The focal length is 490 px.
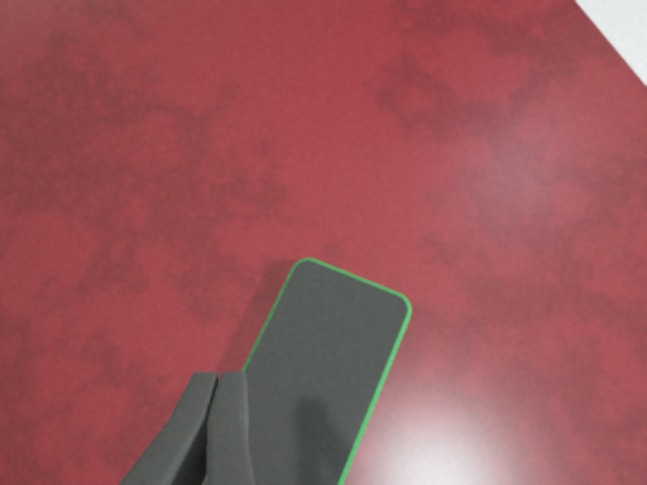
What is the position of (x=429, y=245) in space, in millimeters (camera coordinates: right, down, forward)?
(58, 2, 266)

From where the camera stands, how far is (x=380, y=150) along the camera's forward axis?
29.0 cm

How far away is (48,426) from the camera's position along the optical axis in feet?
0.852

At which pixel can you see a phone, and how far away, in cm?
[319, 373], 24.2 cm

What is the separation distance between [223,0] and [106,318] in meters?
0.234

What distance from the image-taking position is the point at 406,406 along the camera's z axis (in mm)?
240

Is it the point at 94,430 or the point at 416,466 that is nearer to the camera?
the point at 416,466

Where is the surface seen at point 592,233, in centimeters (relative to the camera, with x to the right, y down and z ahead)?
(14.1, -0.5, 25.7)

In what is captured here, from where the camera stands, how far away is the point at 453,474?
227 mm

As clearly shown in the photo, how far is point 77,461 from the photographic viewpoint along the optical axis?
25.1 cm

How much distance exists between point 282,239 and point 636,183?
0.640 feet

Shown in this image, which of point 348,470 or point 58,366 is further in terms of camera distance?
point 58,366

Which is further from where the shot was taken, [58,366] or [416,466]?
[58,366]

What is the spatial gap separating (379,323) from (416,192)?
3.16 inches

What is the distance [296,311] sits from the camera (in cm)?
25.5

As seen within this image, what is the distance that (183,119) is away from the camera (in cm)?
31.7

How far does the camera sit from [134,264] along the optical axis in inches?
11.25

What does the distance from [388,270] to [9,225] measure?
0.238 m
